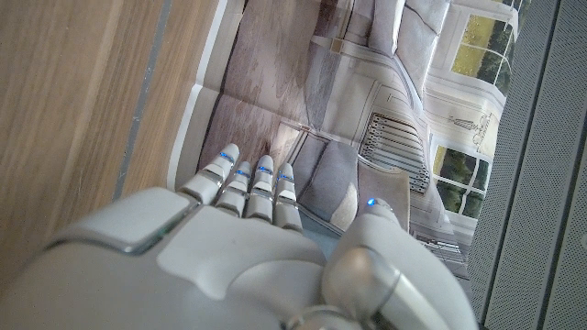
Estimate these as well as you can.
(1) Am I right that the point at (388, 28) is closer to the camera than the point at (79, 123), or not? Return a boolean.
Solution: false
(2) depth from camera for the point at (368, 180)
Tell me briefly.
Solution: Close to 50.7 centimeters.
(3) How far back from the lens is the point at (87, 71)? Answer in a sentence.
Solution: The depth is 18.8 centimeters.
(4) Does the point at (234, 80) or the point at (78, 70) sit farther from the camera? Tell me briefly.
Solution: The point at (234, 80), by depth.
